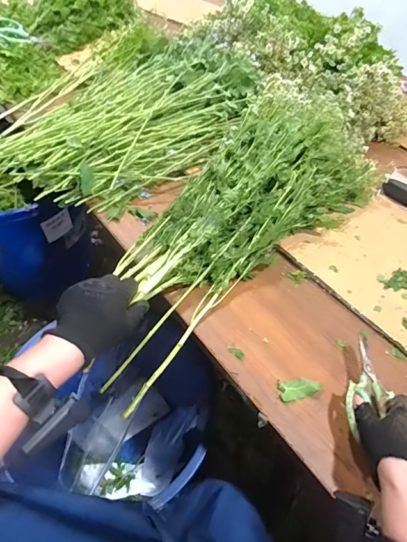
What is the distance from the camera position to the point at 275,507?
0.959 metres

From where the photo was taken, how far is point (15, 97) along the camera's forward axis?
998mm

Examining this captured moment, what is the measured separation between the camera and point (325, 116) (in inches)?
28.14

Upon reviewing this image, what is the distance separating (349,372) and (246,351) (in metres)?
0.157

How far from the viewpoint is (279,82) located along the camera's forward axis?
32.69 inches

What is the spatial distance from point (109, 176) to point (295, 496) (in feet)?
2.996

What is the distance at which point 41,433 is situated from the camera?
38.2cm

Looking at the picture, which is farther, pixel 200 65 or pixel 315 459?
pixel 200 65

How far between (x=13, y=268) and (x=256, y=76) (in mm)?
1046

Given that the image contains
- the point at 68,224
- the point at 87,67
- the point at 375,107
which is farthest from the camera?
the point at 68,224

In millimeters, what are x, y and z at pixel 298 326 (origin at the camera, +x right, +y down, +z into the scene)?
(156, 91, 584)

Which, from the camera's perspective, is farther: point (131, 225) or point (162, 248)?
point (131, 225)

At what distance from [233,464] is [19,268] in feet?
3.317

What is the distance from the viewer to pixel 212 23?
39.68 inches

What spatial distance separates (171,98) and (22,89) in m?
0.469

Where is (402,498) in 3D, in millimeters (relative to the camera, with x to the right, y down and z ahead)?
(196, 225, 351)

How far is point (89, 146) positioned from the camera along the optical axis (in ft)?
2.479

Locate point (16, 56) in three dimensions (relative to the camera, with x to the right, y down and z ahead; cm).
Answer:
(-55.6, -63.8, 105.7)

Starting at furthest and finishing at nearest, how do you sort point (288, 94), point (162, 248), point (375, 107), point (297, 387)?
1. point (375, 107)
2. point (288, 94)
3. point (162, 248)
4. point (297, 387)

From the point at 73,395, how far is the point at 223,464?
3.053 ft

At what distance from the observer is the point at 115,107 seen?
0.850 metres

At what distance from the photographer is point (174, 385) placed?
44.79 inches

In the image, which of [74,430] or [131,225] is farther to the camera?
[74,430]
